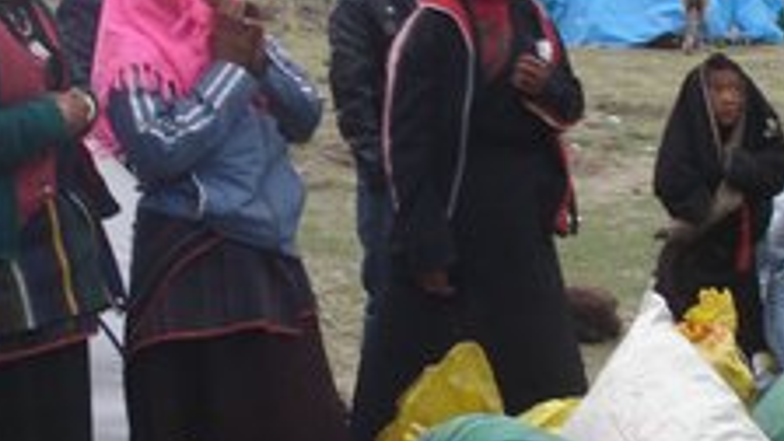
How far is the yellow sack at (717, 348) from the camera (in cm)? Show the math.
Opposite edges: (686, 310), (757, 391)
Real size ~ 23.1 cm
Size in pixels = sqrt((757 - 686)**2 + (391 - 310)**2) = 108 px
Focal length ~ 2090 px
Depth = focal length * real size / size in pixels = 2090 * 23.1 / 108 = 447.0 cm
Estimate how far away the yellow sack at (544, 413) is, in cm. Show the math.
Opposite edges: (515, 416), (576, 410)
Real size ~ 11.7 cm
Size in pixels = sqrt((576 - 515)**2 + (416 - 410)**2) = 61 px
Depth = focal length * real size / size in pixels = 2090 * 11.7 / 61 = 400.9 cm
